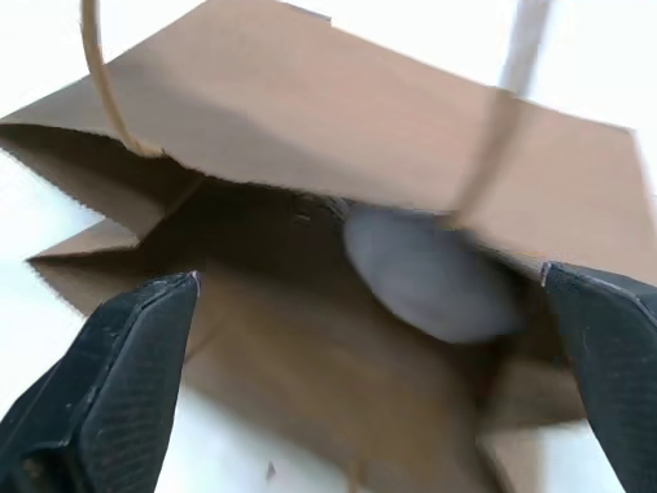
Q1. Range to point x=656, y=406?
1. 1.3 inches
2. 2.7 inches
3. 0.6 inches
4. 5.7 inches
A1. 2

Q2. distance from camera to point x=153, y=452?
1. 5.7 inches
2. 3.1 inches
A2. 2

Q3. Looking at this photo, what's the depth of point x=592, y=349?
1. 3.3 inches
2. 1.7 inches
A3. 1

Q4. Depth of point x=134, y=427 from the viewer?
1. 1.5 inches
2. 2.7 inches
A4. 2

